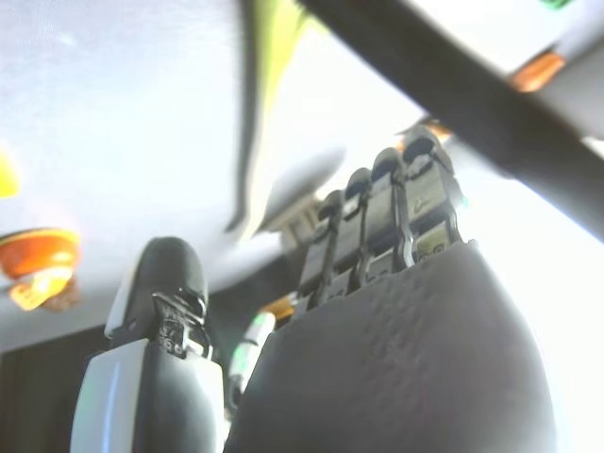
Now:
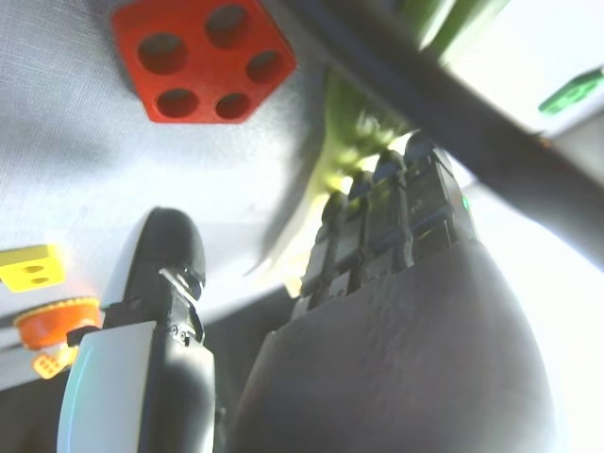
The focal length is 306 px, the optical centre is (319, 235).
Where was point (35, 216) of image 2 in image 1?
out of view
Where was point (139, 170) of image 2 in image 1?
[40, 37]
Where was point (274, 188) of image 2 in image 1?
[221, 88]
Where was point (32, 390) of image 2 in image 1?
[54, 347]
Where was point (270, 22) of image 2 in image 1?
out of view
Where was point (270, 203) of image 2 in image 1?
[225, 112]
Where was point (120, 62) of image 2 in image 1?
out of view
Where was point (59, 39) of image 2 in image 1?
out of view
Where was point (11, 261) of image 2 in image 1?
out of view
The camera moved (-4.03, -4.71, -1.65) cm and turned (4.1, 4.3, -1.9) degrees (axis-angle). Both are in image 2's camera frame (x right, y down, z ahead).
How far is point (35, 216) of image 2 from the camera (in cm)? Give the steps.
Same point in image 1: out of view, so can't triangulate
Depth by eye ≈ 13.2 cm
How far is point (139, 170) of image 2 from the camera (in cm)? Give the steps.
Same point in image 1: (40, 37)
Lens distortion: too large to triangulate
Depth by eye ≈ 13.2 cm
